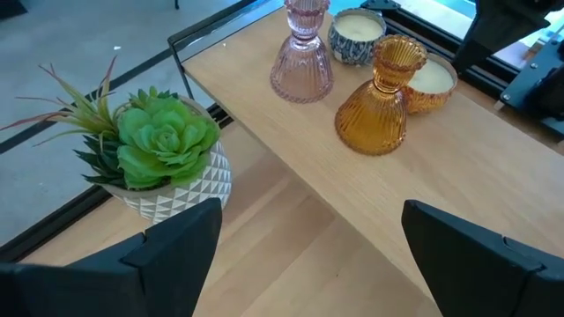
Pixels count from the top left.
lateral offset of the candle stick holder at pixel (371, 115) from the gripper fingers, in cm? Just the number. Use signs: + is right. 6.6
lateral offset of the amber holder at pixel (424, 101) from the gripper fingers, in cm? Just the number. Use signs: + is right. 12.1
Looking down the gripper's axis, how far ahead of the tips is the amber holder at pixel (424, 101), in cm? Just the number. 17.4
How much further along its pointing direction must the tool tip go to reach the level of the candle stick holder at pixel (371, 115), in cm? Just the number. 15.4
